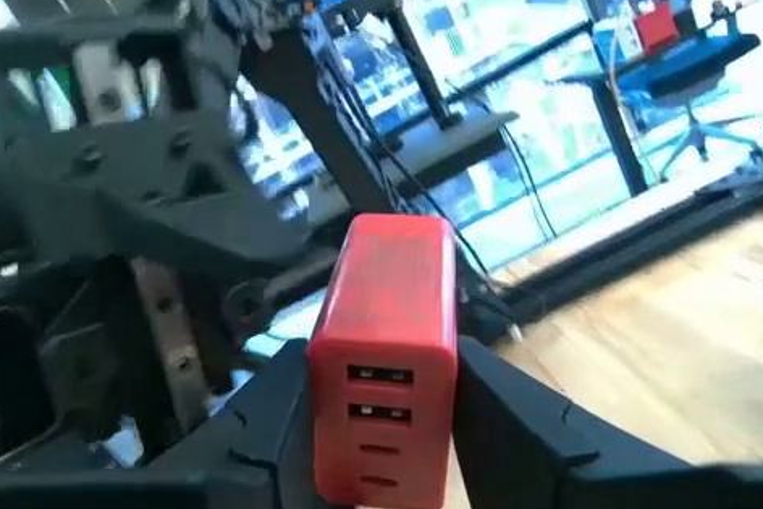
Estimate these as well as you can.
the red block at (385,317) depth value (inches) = 3.7
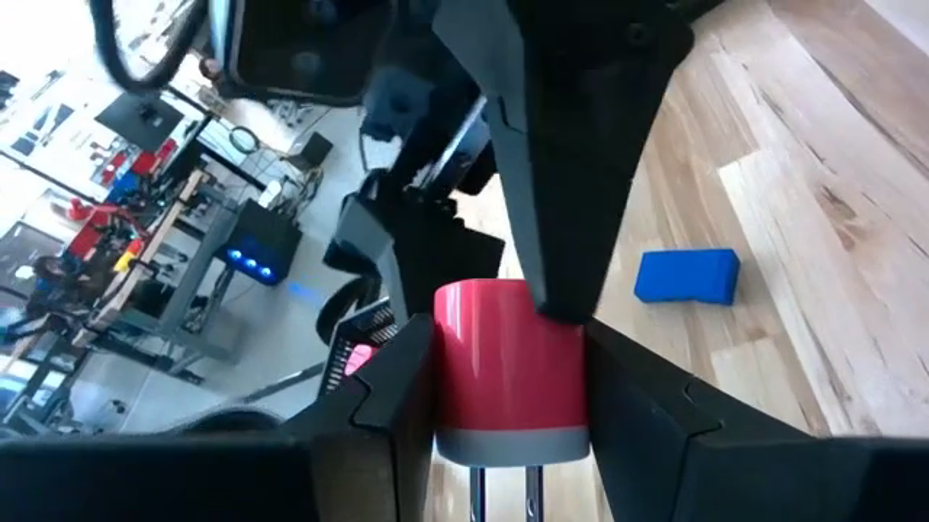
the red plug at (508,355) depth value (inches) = 3.3
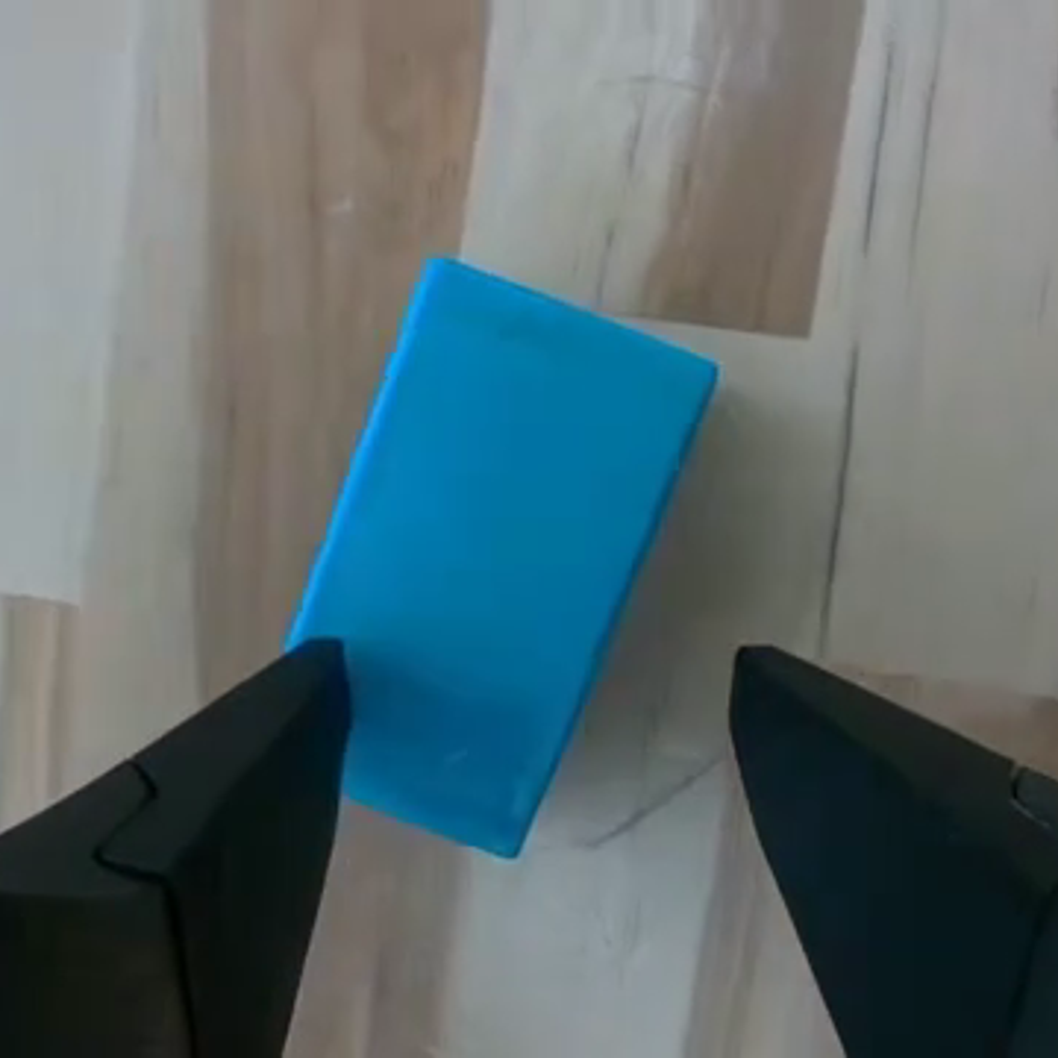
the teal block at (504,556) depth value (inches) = 4.0
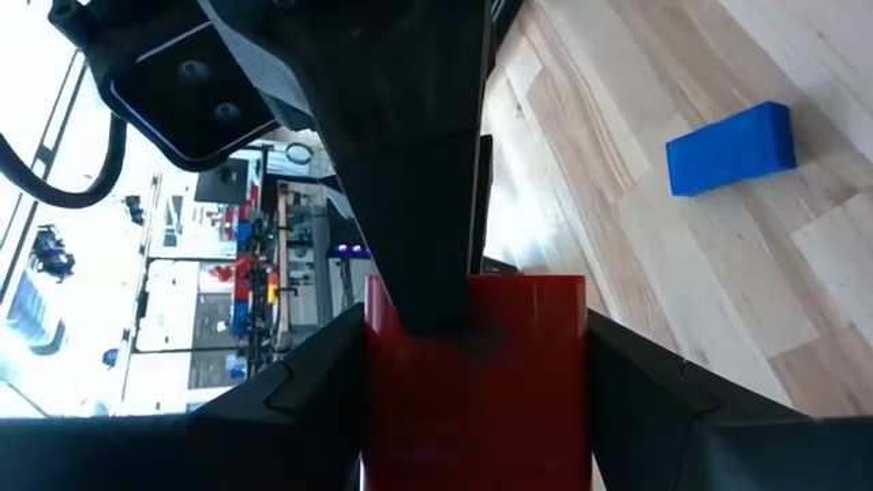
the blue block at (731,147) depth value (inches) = 9.1
